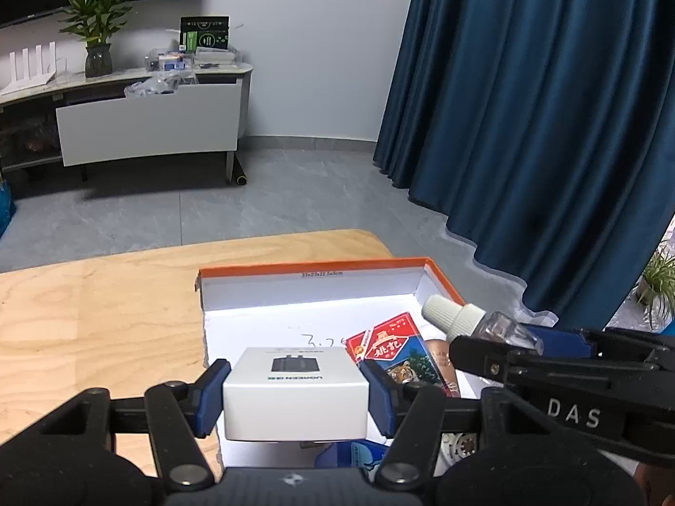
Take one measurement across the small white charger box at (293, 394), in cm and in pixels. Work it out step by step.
Physical span ≈ 5.0 cm
Edge pixels: (222, 394), (368, 394)
Span in pixels = 368 - 222 = 146 px
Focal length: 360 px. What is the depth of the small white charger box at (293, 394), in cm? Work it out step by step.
Depth = focal length * physical span / span in pixels = 360 * 5.0 / 146 = 12.3 cm
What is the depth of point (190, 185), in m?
1.29
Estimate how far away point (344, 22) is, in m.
1.28
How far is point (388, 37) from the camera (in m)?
1.35
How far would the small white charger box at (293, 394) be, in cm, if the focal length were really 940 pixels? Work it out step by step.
Depth = focal length * physical span / span in pixels = 940 * 5.0 / 146 = 32.2 cm
